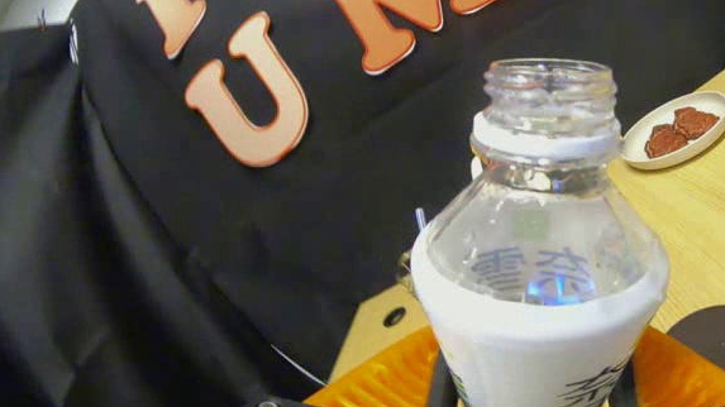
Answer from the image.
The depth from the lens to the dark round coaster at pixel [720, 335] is 228 millimetres.
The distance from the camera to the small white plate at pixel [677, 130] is 491 millimetres.
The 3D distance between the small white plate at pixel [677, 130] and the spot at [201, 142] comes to 982 millimetres.
